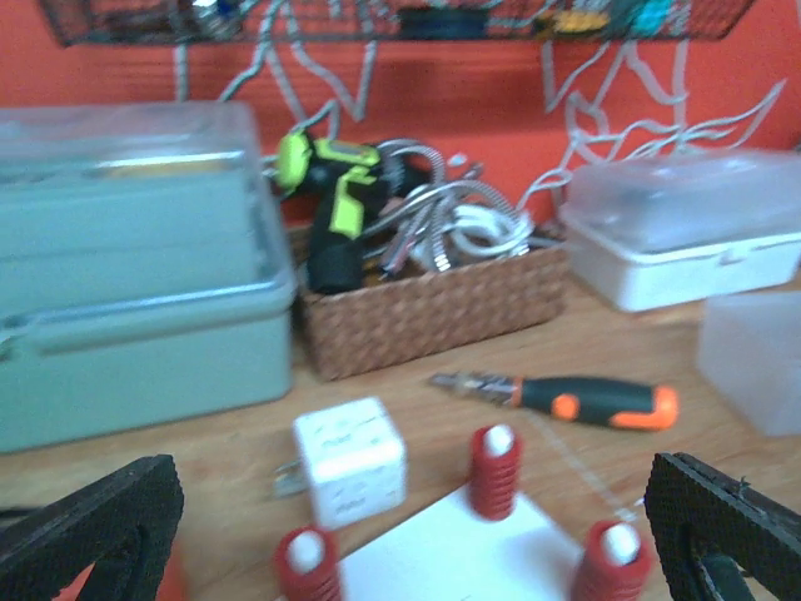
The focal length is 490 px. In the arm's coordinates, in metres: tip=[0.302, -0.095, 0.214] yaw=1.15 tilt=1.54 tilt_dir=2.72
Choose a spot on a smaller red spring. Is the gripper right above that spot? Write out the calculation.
Smaller red spring: at (493, 475)
Where the gripper would land: below the picture
Gap right in the picture ~ 0.045 m
Gap up in the picture ~ 0.133 m
Picture right, in the arm's axes = (cos(yaw), sin(yaw)) = (cos(1.15), sin(1.15)) = (0.408, 0.913)
Picture up, in the arm's axes = (-sin(yaw), cos(yaw)) = (-0.913, 0.408)
Move = gap right * picture right + gap up * picture up = 0.045 * (0.408, 0.913) + 0.133 * (-0.913, 0.408) = (-0.103, 0.095) m
New position = tip + move = (0.302, -0.095) + (-0.103, 0.095) = (0.199, 0.000) m
Distance to move = sqrt((-0.103)**2 + 0.095**2) = 0.140 m
Lined up (within 0.02 m)? 0.140 >= 0.02, so no
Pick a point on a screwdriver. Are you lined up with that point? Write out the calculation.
Screwdriver: at (602, 401)
Where the gripper would land: below the picture
Gap right in the picture ~ 0.142 m
Gap up in the picture ~ 0.226 m
Picture right, in the arm's axes = (cos(yaw), sin(yaw)) = (cos(1.15), sin(1.15)) = (0.408, 0.913)
Picture up, in the arm's axes = (-sin(yaw), cos(yaw)) = (-0.913, 0.408)
Move = gap right * picture right + gap up * picture up = 0.142 * (0.408, 0.913) + 0.226 * (-0.913, 0.408) = (-0.148, 0.222) m
New position = tip + move = (0.302, -0.095) + (-0.148, 0.222) = (0.154, 0.127) m
Distance to move = sqrt((-0.148)**2 + 0.222**2) = 0.267 m
Lined up (within 0.02 m)? 0.267 >= 0.02, so no
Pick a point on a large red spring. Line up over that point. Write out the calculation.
Large red spring: at (613, 570)
Where the gripper would land: below the picture
Gap right in the picture ~ 0.088 m
Gap up in the picture ~ 0.069 m
Picture right, in the arm's axes = (cos(yaw), sin(yaw)) = (cos(1.15), sin(1.15)) = (0.408, 0.913)
Picture up, in the arm's axes = (-sin(yaw), cos(yaw)) = (-0.913, 0.408)
Move = gap right * picture right + gap up * picture up = 0.088 * (0.408, 0.913) + 0.069 * (-0.913, 0.408) = (-0.027, 0.108) m
New position = tip + move = (0.302, -0.095) + (-0.027, 0.108) = (0.275, 0.013) m
Distance to move = sqrt((-0.027)**2 + 0.108**2) = 0.111 m
Lined up to begin with (within 0.02 m)? 0.111 >= 0.02, so no
